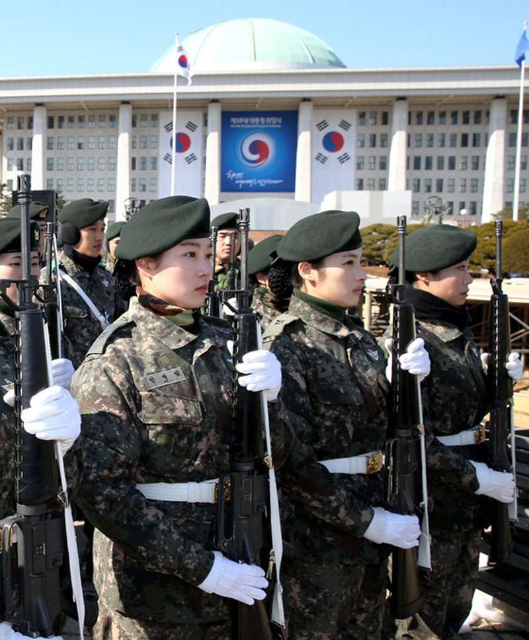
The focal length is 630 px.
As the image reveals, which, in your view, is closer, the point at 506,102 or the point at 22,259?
the point at 22,259

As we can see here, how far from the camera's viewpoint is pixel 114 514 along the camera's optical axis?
1.91 m

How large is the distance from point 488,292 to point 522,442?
757cm

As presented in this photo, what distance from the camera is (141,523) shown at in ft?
6.29

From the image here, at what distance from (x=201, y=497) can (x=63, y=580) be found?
48 centimetres

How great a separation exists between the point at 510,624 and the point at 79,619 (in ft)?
9.05

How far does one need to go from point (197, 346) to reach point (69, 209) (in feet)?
12.0

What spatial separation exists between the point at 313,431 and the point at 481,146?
193 feet

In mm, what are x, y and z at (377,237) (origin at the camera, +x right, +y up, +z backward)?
(5539, 4037, -30969)

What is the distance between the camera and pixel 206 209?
7.30 feet

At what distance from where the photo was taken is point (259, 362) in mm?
2090

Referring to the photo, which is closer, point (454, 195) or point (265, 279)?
point (265, 279)

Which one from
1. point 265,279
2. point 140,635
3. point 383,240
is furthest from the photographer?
point 383,240

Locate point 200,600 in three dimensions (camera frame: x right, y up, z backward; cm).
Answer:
(-21, -92, -207)

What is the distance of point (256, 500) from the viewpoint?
2133 millimetres

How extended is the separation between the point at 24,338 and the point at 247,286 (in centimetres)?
77

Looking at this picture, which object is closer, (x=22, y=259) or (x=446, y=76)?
(x=22, y=259)

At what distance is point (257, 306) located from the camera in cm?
474

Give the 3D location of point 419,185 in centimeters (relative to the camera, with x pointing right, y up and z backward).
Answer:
(1384, 1204, -5659)

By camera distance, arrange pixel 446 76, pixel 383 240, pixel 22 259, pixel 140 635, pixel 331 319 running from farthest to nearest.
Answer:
1. pixel 446 76
2. pixel 383 240
3. pixel 331 319
4. pixel 140 635
5. pixel 22 259

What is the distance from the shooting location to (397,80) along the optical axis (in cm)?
5122

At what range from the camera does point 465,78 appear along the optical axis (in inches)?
1992

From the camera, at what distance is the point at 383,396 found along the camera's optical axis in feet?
8.96
